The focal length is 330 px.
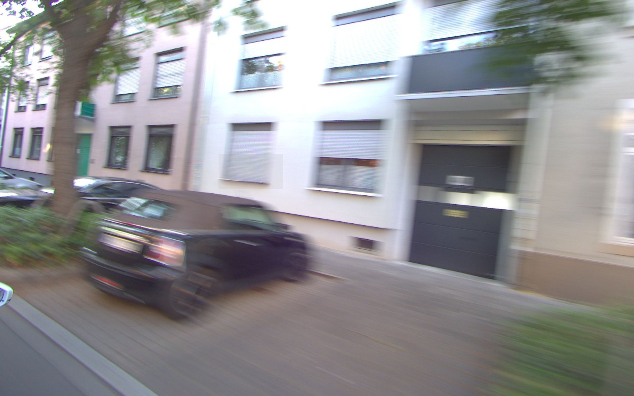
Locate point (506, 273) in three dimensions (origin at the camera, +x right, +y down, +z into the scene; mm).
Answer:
(4254, 1455, 7392)

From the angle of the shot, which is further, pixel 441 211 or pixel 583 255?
pixel 441 211

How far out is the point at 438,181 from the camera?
8384mm

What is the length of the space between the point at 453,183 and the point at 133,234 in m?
7.15

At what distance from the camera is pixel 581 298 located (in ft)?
20.4

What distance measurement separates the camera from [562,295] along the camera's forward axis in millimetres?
6390

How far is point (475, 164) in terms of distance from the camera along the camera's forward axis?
26.1ft

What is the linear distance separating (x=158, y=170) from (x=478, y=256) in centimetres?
1236

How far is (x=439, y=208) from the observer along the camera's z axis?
8332 mm

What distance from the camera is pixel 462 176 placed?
319 inches

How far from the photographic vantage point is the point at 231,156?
11462mm

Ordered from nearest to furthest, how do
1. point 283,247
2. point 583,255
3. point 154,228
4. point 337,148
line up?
point 154,228 < point 283,247 < point 583,255 < point 337,148

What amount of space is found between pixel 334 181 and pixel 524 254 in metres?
4.90

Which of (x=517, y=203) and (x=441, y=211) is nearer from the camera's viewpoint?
(x=517, y=203)

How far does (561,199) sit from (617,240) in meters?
1.13

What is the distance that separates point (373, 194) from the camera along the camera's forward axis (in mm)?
8656

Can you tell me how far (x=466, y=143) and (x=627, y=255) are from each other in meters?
3.70

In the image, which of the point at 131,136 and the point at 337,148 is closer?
the point at 337,148

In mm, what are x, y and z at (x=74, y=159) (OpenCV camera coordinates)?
(-3763, -709, 5035)

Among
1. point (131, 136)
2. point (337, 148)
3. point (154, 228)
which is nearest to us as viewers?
point (154, 228)

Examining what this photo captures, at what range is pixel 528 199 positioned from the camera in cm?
675

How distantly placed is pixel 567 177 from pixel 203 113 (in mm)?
11238

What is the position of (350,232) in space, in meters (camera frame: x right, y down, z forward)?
(0.89, 0.67, 8.94)
